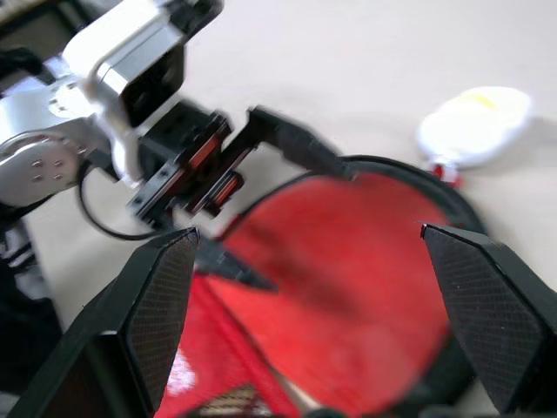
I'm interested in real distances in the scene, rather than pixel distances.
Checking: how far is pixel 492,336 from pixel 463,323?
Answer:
about 11 mm
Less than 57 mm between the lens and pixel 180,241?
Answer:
no
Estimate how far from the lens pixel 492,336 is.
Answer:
about 73 mm
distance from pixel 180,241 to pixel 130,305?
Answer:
about 29 mm
